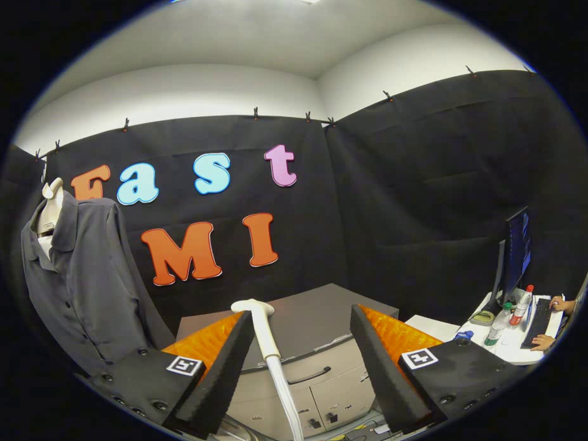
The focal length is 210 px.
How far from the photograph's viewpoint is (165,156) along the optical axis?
2.850 feet

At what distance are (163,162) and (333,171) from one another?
1081 millimetres

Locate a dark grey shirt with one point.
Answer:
(78, 276)

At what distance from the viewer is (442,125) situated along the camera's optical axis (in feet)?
2.278

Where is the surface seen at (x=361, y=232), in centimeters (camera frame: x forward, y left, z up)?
(124.1, -42.4, -8.5)

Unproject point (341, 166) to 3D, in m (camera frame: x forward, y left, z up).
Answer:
(1.309, -0.314, 0.420)

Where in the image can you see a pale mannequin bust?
[51, 203]

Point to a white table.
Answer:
[513, 353]

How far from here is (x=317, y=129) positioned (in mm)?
1352

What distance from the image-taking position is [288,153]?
1.234m

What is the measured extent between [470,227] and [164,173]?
152.0 centimetres

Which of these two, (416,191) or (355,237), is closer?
(416,191)

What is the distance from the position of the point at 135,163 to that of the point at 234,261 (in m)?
0.814

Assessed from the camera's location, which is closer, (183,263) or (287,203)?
(183,263)

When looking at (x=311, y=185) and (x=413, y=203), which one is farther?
(x=311, y=185)

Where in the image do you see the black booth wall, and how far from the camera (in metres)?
[396, 200], 1.021 metres

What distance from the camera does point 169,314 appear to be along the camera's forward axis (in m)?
0.774

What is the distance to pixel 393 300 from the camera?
41.68 inches

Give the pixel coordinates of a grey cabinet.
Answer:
(307, 365)

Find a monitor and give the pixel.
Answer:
(517,251)

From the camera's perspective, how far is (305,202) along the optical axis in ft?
4.194

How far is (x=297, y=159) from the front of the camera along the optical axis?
4.168ft

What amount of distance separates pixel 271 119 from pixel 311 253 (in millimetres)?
1049
